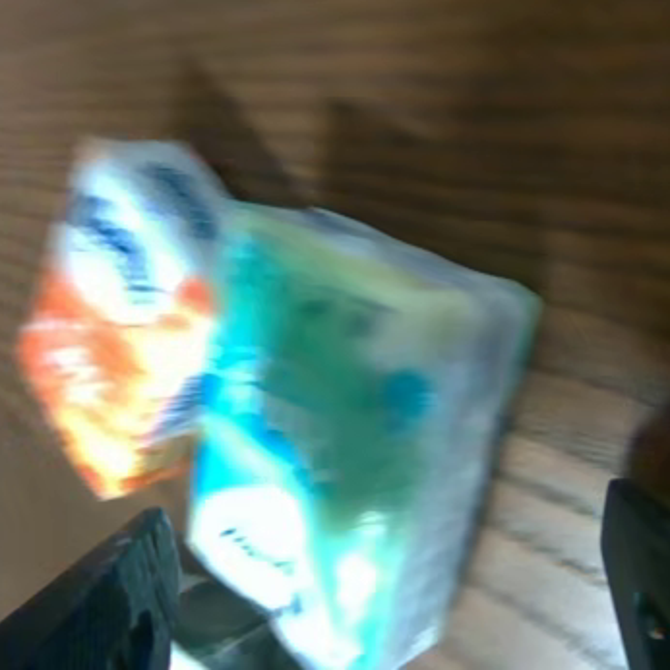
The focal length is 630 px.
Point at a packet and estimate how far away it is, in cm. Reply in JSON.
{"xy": [372, 337], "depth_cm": 8.9}
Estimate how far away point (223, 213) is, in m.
0.14
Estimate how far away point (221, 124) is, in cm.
14.9
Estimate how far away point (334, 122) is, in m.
0.13
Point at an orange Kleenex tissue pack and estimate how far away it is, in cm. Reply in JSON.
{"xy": [115, 334], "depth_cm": 13.4}
